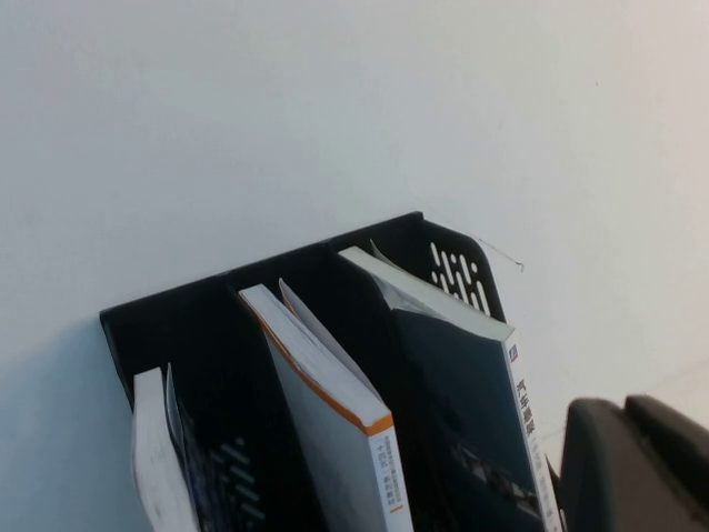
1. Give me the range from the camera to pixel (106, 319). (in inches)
It's roughly 18.0 in from the lens.
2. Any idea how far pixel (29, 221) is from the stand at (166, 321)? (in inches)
About 4.3 in, straight-line.
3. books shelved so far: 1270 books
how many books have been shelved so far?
1270 books
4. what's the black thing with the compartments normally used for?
it's used to keep books and papers upright and organized.
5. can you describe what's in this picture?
a black organizer with slotted sides holds a few books and some thinner booklets or papers, all standing upright against a plain pale background. the view is tilted, and a dark, blurry part of the gripper shows in the lower right corner.
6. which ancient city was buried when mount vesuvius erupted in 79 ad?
pompeii was buried by the eruption, along with nearby towns like herculaneum.
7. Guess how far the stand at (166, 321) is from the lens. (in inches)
It's about 18.3 in away.
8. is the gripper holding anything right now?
doesn't look like it
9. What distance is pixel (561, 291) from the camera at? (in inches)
Roughly 25.4 in from the viewpoint.
